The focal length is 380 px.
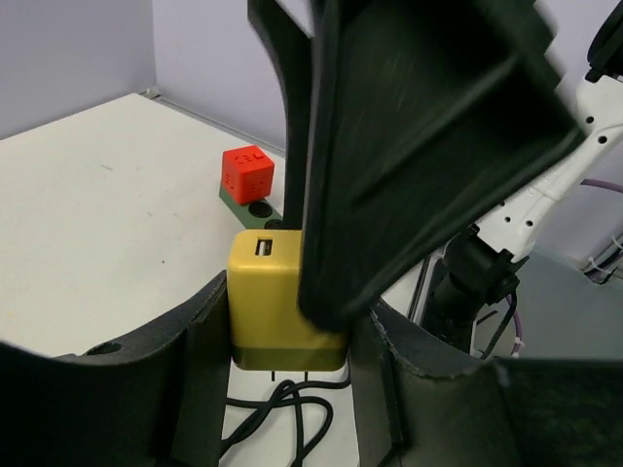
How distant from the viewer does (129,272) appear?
48.3cm

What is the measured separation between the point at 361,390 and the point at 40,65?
2.520ft

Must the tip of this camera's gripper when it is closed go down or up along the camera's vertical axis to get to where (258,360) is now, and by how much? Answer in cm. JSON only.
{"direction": "down", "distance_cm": 2.3}

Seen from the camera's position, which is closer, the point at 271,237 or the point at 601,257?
the point at 271,237

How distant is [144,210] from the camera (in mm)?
570

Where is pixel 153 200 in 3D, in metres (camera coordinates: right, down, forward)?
(-0.244, -0.055, 0.591)

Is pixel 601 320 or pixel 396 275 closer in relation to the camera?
pixel 396 275

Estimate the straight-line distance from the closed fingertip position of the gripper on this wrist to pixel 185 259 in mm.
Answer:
405

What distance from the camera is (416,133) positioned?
0.290 ft

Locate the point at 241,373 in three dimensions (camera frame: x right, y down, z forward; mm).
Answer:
(-75, 151, 419)

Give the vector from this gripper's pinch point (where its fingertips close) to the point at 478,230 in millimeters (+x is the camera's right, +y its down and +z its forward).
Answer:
(201, -24, 291)

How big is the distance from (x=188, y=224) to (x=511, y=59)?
540mm

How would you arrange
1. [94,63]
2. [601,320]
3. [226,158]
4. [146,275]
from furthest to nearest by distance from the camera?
[94,63], [601,320], [226,158], [146,275]

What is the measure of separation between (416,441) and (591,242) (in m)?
0.816

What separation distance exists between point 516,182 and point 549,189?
0.350 m

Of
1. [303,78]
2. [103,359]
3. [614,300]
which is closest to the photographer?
[103,359]

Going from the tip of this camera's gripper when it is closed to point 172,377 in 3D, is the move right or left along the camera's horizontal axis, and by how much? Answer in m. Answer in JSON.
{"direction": "left", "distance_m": 0.021}

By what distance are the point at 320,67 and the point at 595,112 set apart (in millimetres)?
375

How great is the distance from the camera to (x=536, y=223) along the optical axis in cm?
39.2

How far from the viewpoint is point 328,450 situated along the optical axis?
380 mm

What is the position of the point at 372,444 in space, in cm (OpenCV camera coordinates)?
(1.5, 5.0, 9.1)

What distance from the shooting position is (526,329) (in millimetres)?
565

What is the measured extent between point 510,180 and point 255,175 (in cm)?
49.0

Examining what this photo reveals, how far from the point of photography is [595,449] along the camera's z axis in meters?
0.029

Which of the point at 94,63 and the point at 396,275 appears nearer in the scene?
the point at 396,275

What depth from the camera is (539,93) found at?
0.271ft

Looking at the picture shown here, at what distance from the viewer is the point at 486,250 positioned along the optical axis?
1.432 feet
